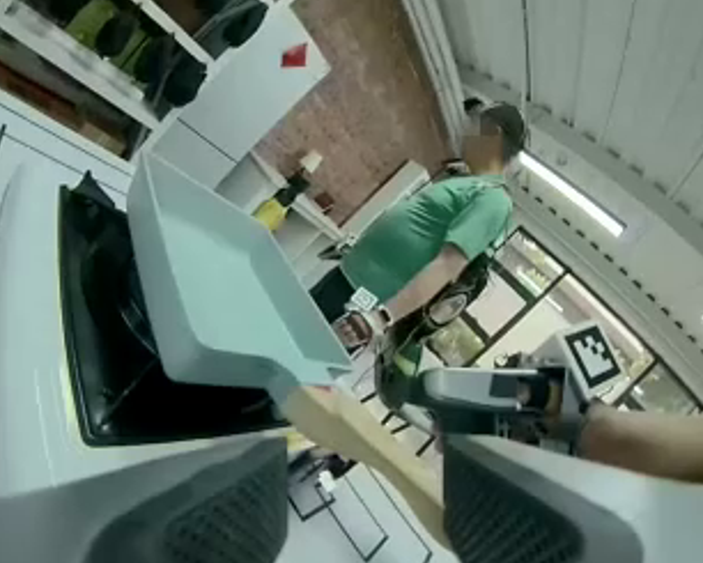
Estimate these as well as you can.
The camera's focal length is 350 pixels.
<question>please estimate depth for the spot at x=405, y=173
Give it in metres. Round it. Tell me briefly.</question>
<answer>The distance between the lens and the spot at x=405, y=173 is 3.90 metres.</answer>
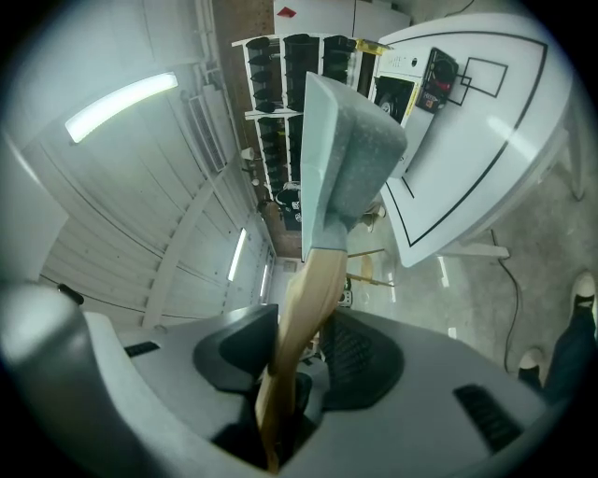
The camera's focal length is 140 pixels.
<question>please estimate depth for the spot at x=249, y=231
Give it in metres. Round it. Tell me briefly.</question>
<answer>The distance between the lens and the spot at x=249, y=231 is 4.24 metres.</answer>
